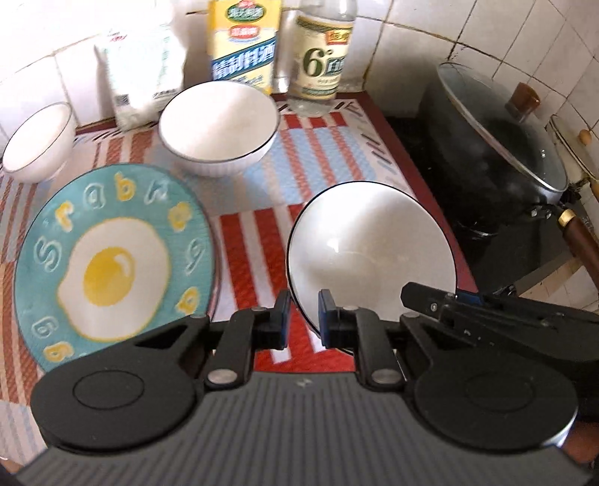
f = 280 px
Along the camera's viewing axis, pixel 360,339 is 3.1 inches out.
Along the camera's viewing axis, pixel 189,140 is 10.3 inches out.
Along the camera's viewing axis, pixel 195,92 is 10.2 inches out.
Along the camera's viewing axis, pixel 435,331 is 3.2 inches out.
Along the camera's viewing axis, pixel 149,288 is 7.7 inches out.
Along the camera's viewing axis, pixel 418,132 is 14.1 inches out.
